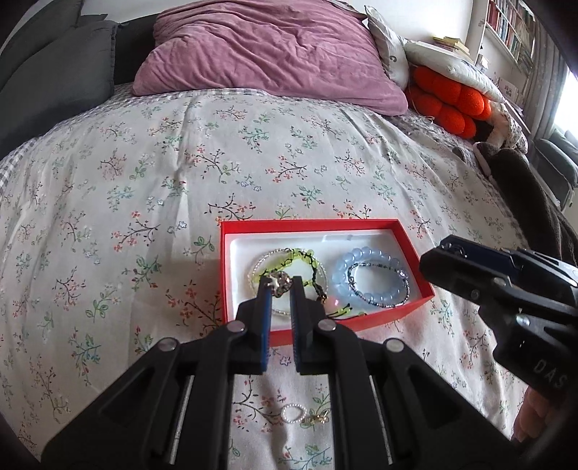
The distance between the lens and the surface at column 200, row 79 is 17 in.
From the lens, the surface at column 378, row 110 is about 22 in away.
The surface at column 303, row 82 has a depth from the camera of 19 in.
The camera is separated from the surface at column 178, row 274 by 8 in.
